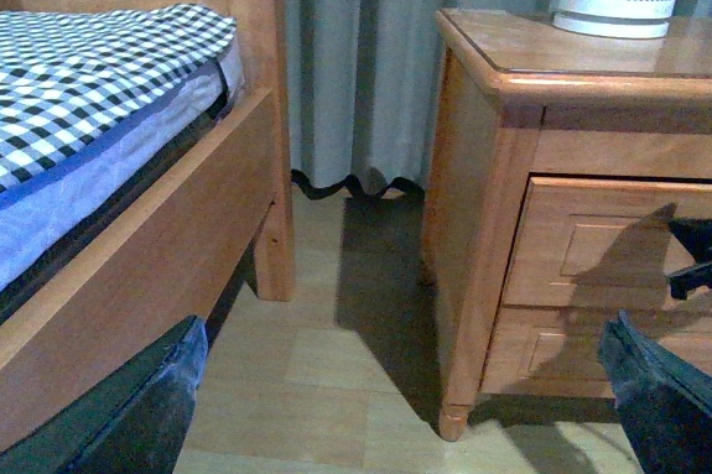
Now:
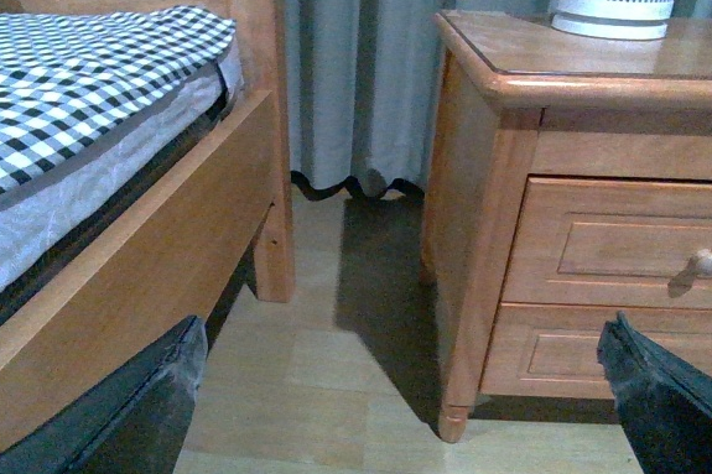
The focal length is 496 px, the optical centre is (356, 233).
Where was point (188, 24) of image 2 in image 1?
[189, 22]
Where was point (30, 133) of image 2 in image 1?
[31, 130]
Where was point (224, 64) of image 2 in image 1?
[225, 63]
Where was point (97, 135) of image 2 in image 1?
[98, 133]
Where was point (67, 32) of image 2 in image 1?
[68, 30]
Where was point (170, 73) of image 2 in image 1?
[171, 71]
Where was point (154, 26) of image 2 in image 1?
[154, 24]
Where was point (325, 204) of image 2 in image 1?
[325, 203]
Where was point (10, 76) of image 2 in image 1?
[11, 73]
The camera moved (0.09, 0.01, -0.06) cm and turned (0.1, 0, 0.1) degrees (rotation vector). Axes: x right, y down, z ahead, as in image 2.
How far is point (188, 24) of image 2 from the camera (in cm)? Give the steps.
In image 1: (189, 22)
Lens distortion: small
With the camera's turn undone = (189, 22) rotated by (-0.1, 0, -0.1) degrees = (189, 23)
Shift in x = 189 - 188 = 1 px, too small to triangulate
Depth ≈ 53.8 cm
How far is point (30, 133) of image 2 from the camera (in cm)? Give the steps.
In image 1: (31, 130)
Lens distortion: small
With the camera's turn undone = (31, 130) rotated by (-0.1, 0, -0.1) degrees = (31, 131)
Shift in y = 131 - 133 = -2 px, too small to triangulate
Depth ≈ 27.9 cm
